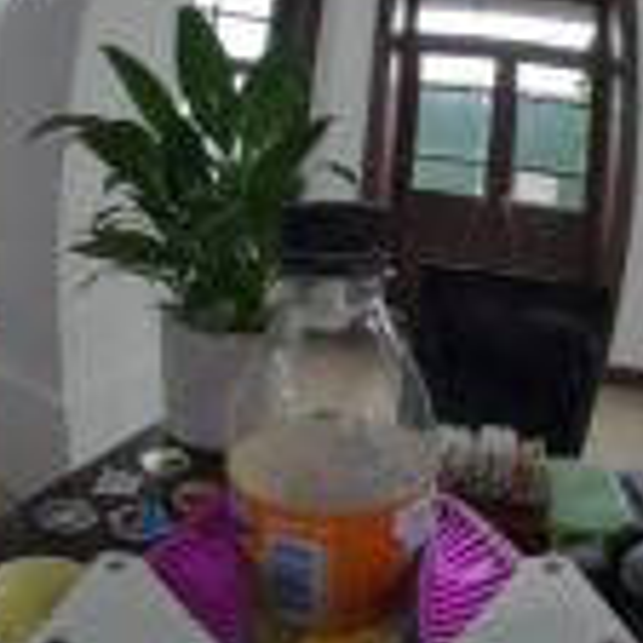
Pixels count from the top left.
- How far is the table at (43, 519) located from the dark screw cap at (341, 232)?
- approximately 469 mm
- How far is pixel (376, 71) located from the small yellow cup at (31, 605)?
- approximately 3396 mm
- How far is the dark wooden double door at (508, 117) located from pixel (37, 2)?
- approximately 2998 mm
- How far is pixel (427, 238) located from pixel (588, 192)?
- approximately 1202 mm
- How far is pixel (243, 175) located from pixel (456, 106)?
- approximately 3164 mm
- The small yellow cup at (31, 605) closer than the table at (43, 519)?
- yes
